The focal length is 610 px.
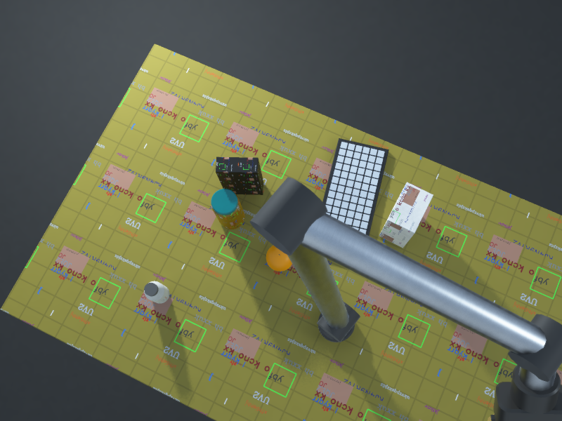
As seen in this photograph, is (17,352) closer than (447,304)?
No

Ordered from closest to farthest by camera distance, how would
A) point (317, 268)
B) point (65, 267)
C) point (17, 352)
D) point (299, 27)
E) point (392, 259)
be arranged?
point (392, 259)
point (317, 268)
point (65, 267)
point (17, 352)
point (299, 27)

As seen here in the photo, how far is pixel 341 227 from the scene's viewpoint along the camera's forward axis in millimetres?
741

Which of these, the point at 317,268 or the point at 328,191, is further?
the point at 328,191

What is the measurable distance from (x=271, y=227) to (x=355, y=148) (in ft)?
2.875

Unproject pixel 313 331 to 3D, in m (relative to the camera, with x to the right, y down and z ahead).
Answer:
(0.077, 0.287, 1.440)

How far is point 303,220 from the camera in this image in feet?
2.331

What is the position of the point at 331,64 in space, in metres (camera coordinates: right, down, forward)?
(0.207, -0.602, 2.501)

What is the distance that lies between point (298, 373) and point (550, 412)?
2.029 ft

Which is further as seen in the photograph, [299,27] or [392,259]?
[299,27]

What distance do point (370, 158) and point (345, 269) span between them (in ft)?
0.939

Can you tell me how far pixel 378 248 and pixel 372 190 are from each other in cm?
76.1

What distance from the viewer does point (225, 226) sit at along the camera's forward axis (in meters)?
1.487

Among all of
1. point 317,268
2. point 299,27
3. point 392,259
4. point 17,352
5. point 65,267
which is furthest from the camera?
point 299,27

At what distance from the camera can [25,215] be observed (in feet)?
7.835

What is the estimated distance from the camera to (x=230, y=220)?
1.420 metres

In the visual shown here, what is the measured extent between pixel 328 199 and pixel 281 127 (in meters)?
0.233

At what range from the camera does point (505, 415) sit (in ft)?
3.101

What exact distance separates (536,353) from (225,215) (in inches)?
29.10

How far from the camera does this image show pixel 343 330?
1.295 meters

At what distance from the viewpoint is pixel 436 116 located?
95.44 inches

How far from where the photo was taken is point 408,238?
1379 mm

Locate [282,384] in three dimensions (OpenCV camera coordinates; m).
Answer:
(0.002, 0.405, 1.412)
